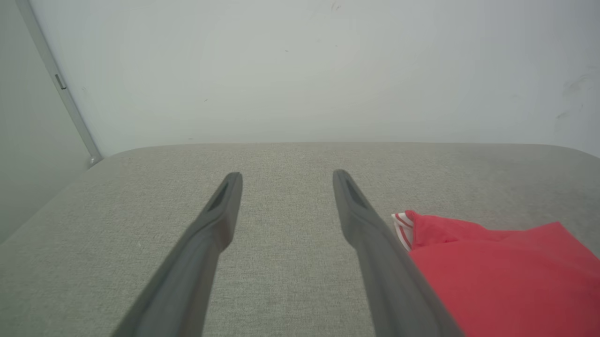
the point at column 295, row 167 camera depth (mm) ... 391
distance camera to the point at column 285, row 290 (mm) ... 214
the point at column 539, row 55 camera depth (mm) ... 564
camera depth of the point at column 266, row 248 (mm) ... 251
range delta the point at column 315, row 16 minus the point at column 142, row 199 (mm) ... 190
